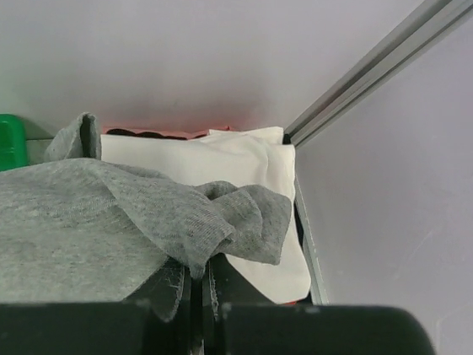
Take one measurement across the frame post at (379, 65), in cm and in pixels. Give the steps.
Real span ≈ 3.8 cm
Opposite edges: (368, 52), (390, 77)
Span in the image = √((390 - 368)² + (77 - 52)²) = 33 px
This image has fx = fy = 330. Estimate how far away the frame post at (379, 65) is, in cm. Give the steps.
Depth = focal length · real span / span in the image = 330 · 3.8 / 33 = 38.0 cm
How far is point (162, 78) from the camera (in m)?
0.36
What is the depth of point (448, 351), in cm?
34.7
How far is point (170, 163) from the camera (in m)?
0.35
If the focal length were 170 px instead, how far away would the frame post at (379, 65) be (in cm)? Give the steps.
Depth = focal length · real span / span in the image = 170 · 3.8 / 33 = 19.6 cm
